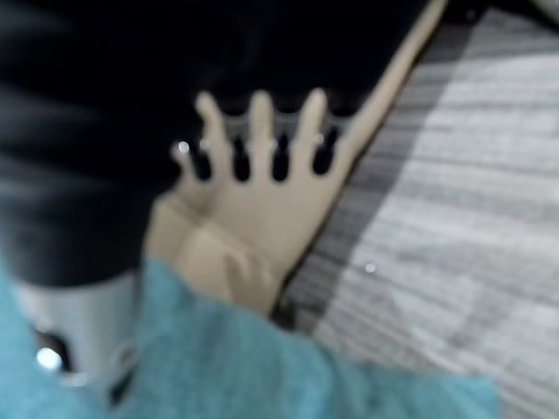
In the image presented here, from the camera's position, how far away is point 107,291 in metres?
0.064

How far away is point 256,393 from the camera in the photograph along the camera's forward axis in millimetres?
128

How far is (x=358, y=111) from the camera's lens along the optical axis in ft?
0.352

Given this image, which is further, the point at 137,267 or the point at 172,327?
the point at 172,327

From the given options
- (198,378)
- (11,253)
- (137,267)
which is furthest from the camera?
(198,378)

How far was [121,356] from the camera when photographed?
0.264ft

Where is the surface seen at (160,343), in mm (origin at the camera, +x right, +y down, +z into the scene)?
(-52, 59, 117)

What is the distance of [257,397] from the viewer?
5.00 inches

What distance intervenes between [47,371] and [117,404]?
3.5 centimetres

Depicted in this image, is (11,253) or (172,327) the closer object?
(11,253)

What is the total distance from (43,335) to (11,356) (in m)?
0.060

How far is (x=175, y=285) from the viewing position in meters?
0.150

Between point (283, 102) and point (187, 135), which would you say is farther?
point (283, 102)

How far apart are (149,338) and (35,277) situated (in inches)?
2.78

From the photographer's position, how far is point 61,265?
0.058 metres

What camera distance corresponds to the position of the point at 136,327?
3.33 inches

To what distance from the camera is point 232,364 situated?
0.129 meters

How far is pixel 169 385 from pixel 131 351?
0.115 ft

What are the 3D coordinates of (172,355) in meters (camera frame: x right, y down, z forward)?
(-0.046, 0.064, 0.117)

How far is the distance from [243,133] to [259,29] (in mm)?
69

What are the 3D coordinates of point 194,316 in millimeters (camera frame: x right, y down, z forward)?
(-44, 55, 137)

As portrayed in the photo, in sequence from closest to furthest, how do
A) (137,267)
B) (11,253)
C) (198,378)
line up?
1. (11,253)
2. (137,267)
3. (198,378)

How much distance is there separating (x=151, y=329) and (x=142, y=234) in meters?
0.067
